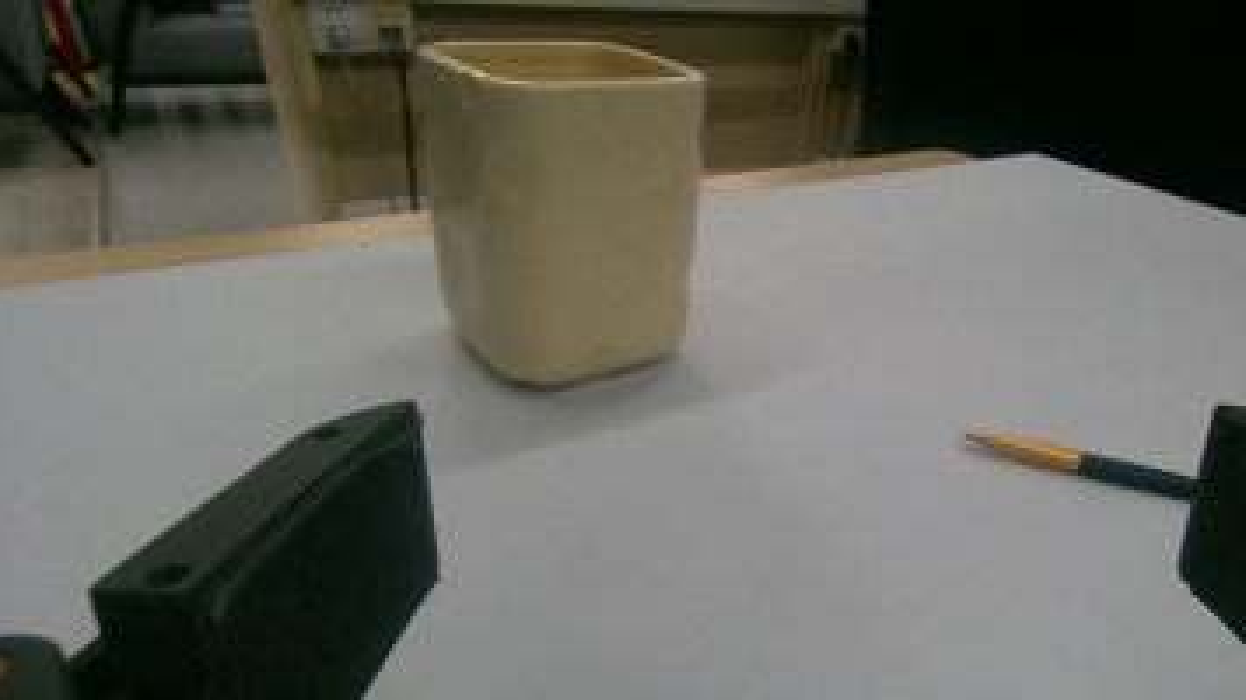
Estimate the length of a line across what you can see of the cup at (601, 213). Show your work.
Real span ≈ 9.9 cm
Edge pixels: (432, 213), (694, 213)
Span in pixels = 694 - 432 = 262 px
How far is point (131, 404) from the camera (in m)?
0.265
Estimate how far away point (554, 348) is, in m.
0.277
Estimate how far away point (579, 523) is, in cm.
23.3
